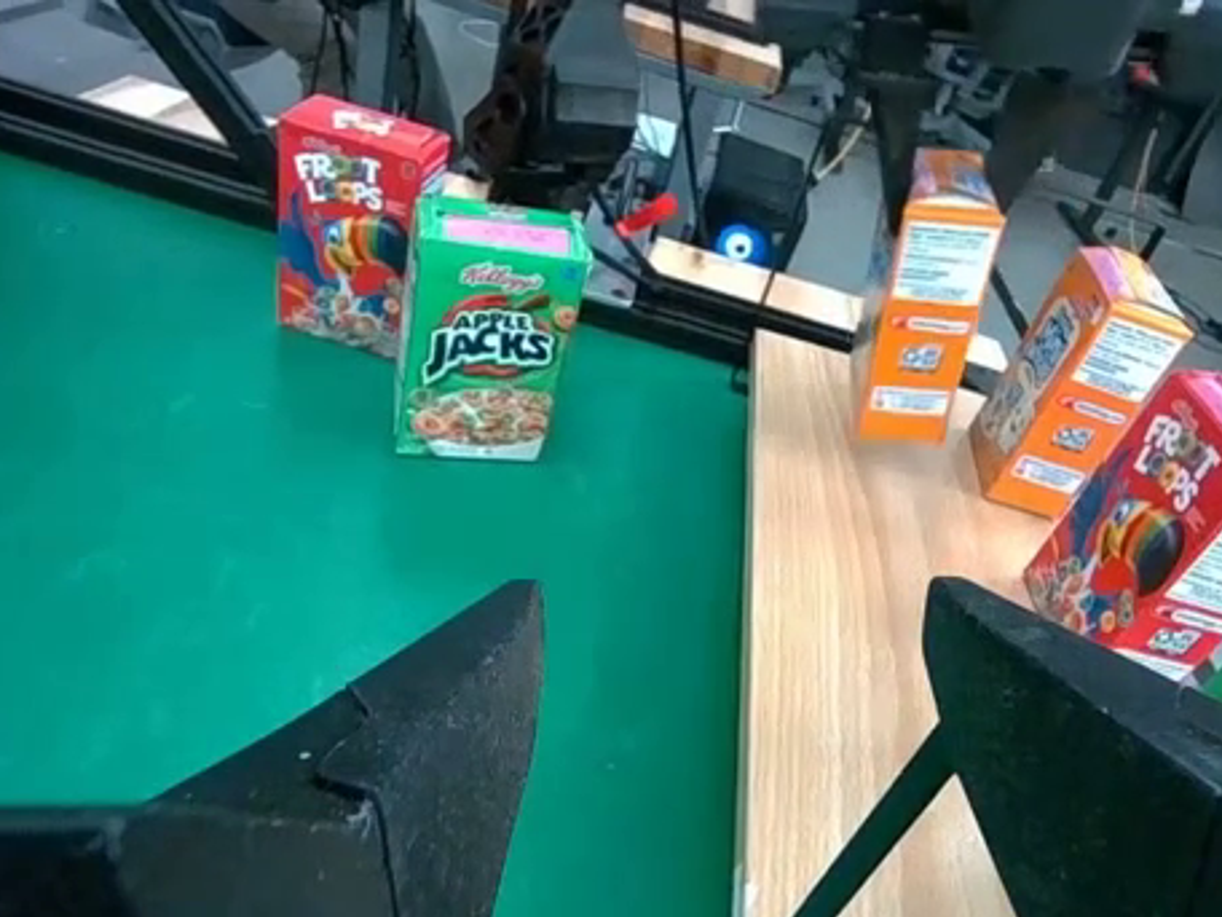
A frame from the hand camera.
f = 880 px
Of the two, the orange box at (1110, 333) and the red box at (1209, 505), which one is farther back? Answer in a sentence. Of the orange box at (1110, 333) and the red box at (1209, 505), the more distant from the viewpoint is the orange box.
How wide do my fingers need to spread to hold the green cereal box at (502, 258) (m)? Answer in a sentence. The real-world width of the green cereal box at (502, 258) is close to 0.072 m.
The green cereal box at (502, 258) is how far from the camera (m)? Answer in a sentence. From the lens, the green cereal box at (502, 258) is about 0.376 m away.
